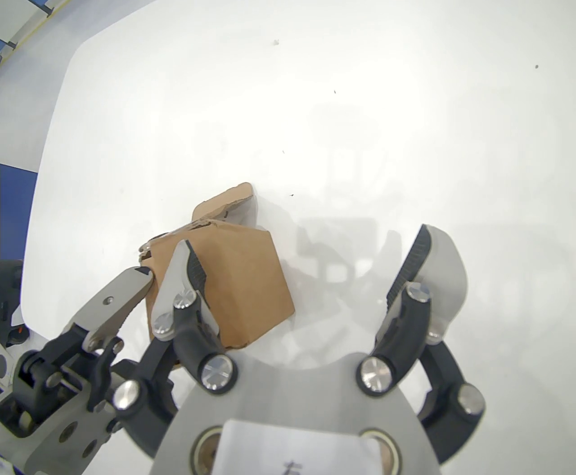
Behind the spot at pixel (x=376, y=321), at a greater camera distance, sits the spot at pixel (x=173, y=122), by 104 millimetres.
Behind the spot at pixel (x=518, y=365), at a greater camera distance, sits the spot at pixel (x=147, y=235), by 128 millimetres.
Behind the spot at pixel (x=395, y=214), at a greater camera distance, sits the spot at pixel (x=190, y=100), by 94 millimetres.
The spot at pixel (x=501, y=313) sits 151 millimetres from the camera.
